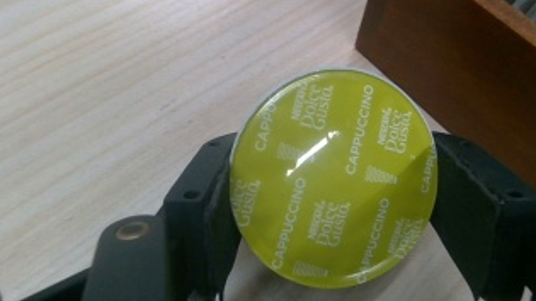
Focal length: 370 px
- Does the yellow Dolce Gusto capsule near x=332, y=189 have a width larger than 2 cm? Return a boolean.
- true
